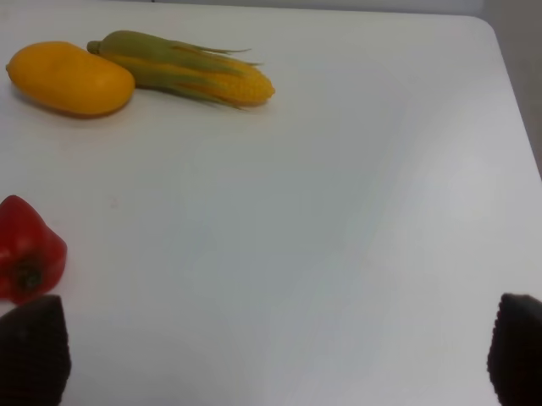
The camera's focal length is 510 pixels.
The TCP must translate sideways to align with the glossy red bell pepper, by 0.156 meters left.
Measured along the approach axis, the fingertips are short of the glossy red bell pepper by 0.214 meters.
